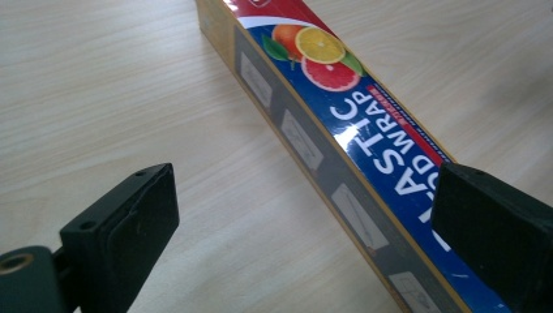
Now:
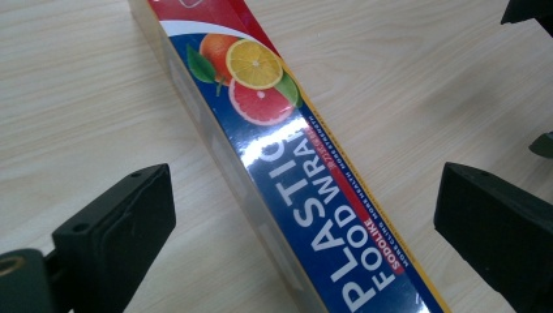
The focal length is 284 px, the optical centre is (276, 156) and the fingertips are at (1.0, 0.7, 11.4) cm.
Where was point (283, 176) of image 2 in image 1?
[360, 131]
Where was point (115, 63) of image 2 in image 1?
[189, 67]
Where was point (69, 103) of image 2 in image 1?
[155, 100]
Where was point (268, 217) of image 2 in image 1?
[348, 169]
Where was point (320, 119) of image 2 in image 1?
[383, 86]
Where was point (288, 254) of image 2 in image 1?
[373, 203]
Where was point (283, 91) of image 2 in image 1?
[349, 64]
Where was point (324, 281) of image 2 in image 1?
[413, 222]
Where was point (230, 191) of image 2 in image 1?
[298, 169]
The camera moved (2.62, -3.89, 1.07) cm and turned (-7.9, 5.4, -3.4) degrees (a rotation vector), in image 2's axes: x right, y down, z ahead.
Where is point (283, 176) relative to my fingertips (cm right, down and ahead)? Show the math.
Match in image 1: (360, 131)
Lens distortion: small
With the camera's turn undone = (360, 131) rotated by (7.9, -5.4, 3.4) degrees = (335, 96)
Parallax in y = 96 - 176 = -80 px
Pixels from centre = 96 - 156 = -60 px
Depth = (focal length × move down - pixels from centre × move ahead) / parallax = (284 × (-3.89) - (-60) × 1.07) / (-80) = (-1104.76 - (-64.2)) / (-80) = -1040.56 / (-80) = 13.0 cm
Right of the camera = (x - centre x) × depth / focal length = (283 - 276) × 13.0 / 284 = 0.3 cm
Down from the camera = (y - centre y) × depth / focal length = (176 - 156) × 13.0 / 284 = 0.9 cm
Offset = (right, down, depth) - fingertips = (0.3, 0.9, 13.0) - (1.0, 0.7, 11.4) = (-0.7, 0.2, 1.6) cm
Would closing now pinch that exact spot? no
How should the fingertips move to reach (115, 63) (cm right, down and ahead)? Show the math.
Match in image 1: (189, 67)
Lens distortion: small
With the camera's turn undone = (189, 67) rotated by (7.9, -5.4, 3.4) degrees = (160, 11)
Parallax in y = 11 - 63 = -52 px
Pixels from centre = 11 - 156 = -145 px
Depth = (focal length × move down - pixels from centre × move ahead) / parallax = (284 × (-3.89) - (-145) × 1.07) / (-52) = (-1104.76 - (-155.15)) / (-52) = -949.61 / (-52) = 18.3 cm
Right of the camera ≈ -10.5 cm
Down from the camera ≈ -6.1 cm
Offset = (right, down, depth) - fingertips = (-10.5, -6.1, 18.3) - (1.0, 0.7, 11.4) = (-11.5, -6.8, 6.9) cm
Would closing now pinch that exact spot? no
